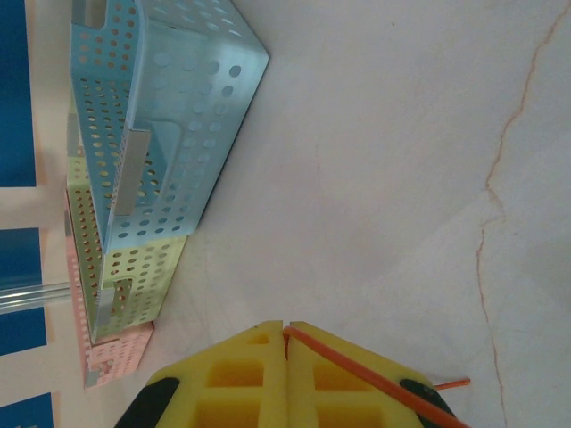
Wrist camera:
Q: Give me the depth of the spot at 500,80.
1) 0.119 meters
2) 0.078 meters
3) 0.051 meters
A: 1
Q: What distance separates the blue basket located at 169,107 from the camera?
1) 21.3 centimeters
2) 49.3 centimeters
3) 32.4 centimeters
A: 1
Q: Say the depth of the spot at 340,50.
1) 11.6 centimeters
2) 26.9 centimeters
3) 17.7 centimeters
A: 3
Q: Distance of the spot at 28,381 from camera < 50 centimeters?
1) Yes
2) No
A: 2
